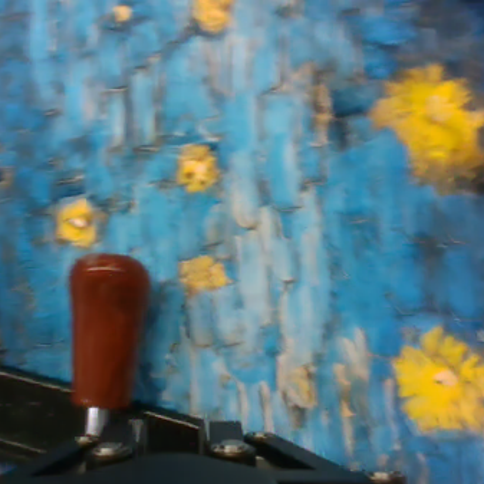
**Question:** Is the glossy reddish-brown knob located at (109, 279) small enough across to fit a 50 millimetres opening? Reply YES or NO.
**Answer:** YES

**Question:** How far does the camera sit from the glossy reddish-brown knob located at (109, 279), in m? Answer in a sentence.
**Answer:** In this image, the depth of the glossy reddish-brown knob located at (109, 279) is roughly 0.300 metres.

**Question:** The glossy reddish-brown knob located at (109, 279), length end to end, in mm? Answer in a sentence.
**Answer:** The estimate for the length of the glossy reddish-brown knob located at (109, 279) is 72 millimetres.

